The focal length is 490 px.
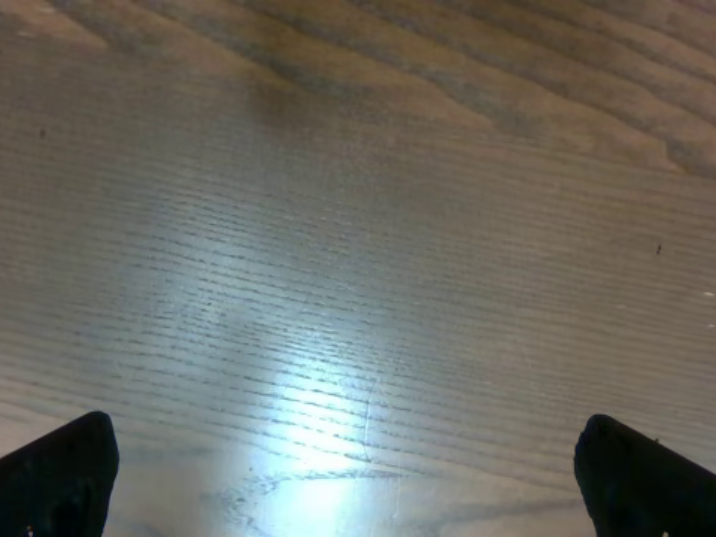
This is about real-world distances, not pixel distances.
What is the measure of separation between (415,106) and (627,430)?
159mm

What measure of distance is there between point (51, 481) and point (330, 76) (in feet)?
0.57

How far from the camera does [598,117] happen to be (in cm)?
21.7

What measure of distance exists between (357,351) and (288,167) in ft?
0.31

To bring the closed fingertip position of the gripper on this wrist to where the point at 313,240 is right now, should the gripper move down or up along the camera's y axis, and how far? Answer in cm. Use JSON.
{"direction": "up", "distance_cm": 4.7}

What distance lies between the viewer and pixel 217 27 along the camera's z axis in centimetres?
19.2

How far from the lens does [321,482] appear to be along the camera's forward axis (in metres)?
0.26

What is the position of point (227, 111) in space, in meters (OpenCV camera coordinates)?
(-0.055, -0.066, 0.202)

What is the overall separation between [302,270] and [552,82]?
0.14 metres

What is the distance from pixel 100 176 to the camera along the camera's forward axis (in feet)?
0.67

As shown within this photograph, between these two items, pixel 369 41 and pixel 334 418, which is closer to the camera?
pixel 369 41

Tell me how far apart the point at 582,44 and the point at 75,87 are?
21.3 cm

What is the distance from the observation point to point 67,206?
0.682 feet

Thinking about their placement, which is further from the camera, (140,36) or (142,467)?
(142,467)

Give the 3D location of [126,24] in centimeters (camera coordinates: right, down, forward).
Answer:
(-9.2, -9.7, 18.9)

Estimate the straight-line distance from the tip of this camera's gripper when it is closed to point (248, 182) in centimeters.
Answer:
14.4

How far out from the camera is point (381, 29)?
0.20 metres

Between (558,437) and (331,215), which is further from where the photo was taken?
(558,437)

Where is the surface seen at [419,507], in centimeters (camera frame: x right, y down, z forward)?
(3.5, 13.6, 27.4)

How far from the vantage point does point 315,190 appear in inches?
8.50

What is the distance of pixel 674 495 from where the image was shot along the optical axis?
70 mm

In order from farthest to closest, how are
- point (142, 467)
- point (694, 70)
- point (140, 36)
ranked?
1. point (142, 467)
2. point (694, 70)
3. point (140, 36)

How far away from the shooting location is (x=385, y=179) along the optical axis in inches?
8.54

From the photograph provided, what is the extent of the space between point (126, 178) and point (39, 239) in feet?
0.16

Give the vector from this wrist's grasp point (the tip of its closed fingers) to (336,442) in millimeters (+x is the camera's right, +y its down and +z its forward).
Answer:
(-8, 58, 161)

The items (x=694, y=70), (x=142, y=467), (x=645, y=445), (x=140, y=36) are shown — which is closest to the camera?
(x=645, y=445)

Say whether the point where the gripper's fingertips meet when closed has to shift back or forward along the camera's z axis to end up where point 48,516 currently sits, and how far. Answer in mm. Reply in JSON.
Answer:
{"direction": "back", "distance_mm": 18}
